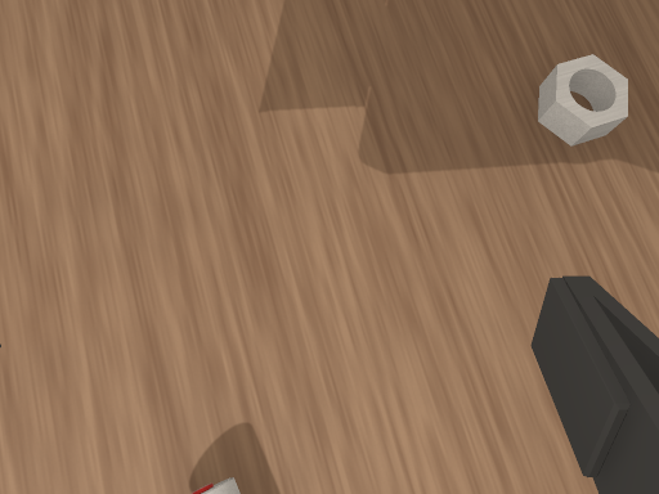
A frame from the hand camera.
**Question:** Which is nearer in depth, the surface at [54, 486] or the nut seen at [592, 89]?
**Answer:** the surface at [54, 486]

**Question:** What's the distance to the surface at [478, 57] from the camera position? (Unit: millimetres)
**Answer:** roughly 263 millimetres

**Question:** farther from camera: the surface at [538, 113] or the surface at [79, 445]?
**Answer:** the surface at [538, 113]

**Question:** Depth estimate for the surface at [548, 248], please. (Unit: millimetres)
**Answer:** roughly 238 millimetres

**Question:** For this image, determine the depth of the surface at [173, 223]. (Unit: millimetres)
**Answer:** roughly 223 millimetres

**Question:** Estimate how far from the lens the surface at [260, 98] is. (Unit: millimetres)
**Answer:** roughly 244 millimetres

